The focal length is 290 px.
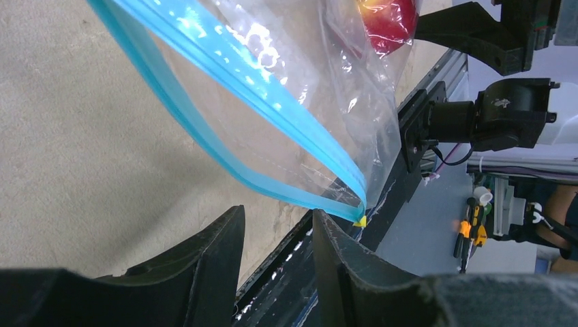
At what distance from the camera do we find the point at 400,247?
43.2 cm

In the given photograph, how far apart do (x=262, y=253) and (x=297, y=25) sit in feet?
0.601

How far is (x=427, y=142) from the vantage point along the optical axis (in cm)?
44.5

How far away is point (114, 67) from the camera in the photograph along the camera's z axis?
142 millimetres

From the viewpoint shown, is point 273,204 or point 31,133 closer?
point 31,133

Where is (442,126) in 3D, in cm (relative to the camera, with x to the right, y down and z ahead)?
(22.0, -5.6, 42.9)

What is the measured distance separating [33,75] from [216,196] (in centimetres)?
10.9

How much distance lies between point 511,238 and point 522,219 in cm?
18.2

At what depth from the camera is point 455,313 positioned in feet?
0.099

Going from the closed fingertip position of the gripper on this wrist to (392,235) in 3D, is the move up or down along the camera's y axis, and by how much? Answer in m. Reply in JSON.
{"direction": "down", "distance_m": 0.073}

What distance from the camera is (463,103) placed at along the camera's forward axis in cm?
42.0

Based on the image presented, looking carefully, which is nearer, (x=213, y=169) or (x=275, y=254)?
(x=213, y=169)

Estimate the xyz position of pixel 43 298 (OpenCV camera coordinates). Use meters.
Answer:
(-0.027, 0.014, 0.031)

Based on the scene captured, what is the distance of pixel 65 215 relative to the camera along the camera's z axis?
5.20 inches

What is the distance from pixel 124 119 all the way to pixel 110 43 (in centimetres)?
3.6

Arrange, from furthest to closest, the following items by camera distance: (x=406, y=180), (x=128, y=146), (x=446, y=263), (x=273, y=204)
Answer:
(x=446, y=263) > (x=406, y=180) > (x=273, y=204) > (x=128, y=146)

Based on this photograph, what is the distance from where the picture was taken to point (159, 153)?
16.2 centimetres

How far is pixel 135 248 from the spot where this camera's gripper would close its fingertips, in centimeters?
8.0

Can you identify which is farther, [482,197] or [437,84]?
[482,197]

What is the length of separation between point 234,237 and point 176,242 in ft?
0.250

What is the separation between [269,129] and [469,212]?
2.354 ft

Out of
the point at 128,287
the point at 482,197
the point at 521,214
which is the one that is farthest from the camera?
the point at 521,214

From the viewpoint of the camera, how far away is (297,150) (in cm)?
24.6

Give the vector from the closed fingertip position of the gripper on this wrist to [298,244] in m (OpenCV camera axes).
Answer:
(0.013, 0.046, 0.112)

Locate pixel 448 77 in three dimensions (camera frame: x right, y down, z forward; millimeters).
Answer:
(296, -167, 556)

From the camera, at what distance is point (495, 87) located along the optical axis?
382 millimetres

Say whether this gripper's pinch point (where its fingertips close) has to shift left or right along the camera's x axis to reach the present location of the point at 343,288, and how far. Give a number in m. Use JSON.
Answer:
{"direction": "right", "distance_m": 0.018}
